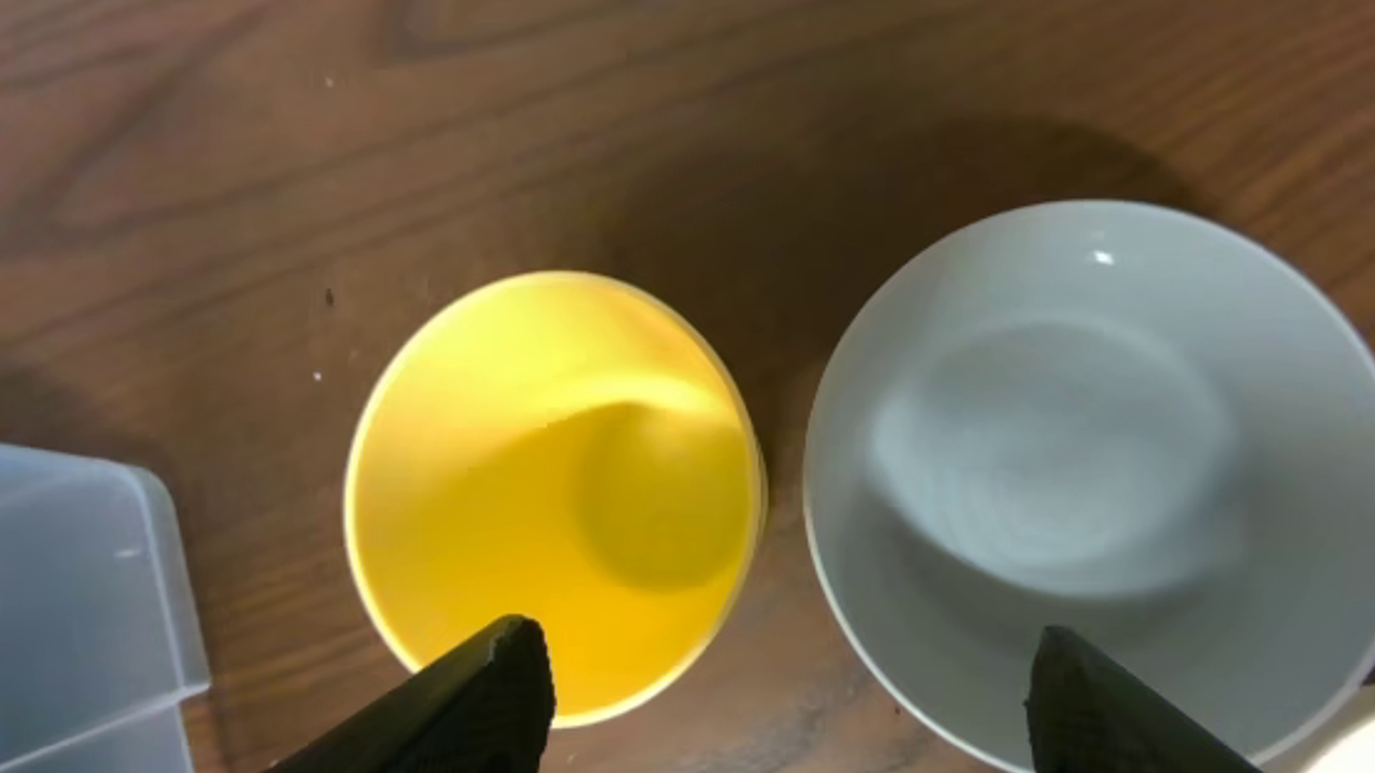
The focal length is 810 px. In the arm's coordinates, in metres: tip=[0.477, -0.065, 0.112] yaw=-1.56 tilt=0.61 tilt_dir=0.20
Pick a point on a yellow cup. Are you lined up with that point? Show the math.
Yellow cup: at (555, 480)
Spot straight below the gripper: (822, 624)
Error right in the image ≈ -0.072 m
Error up in the image ≈ 0.031 m
Image right, in the arm's axes = (cos(yaw), sin(yaw)) = (cos(-1.56), sin(-1.56)) = (0.011, -1.000)
Image up, in the arm's axes = (-sin(yaw), cos(yaw)) = (1.000, 0.011)
Move = error right × image right + error up × image up = -0.072 × (0.011, -1.000) + 0.031 × (1.000, 0.011) = (0.030, 0.072) m
Goal = tip + move = (0.477, -0.065) + (0.030, 0.072) = (0.507, 0.007) m
Length of the move = √(0.030² + 0.072²) = 0.078 m
Lined up (within 0.02 m)? 0.078 ≥ 0.02, so no
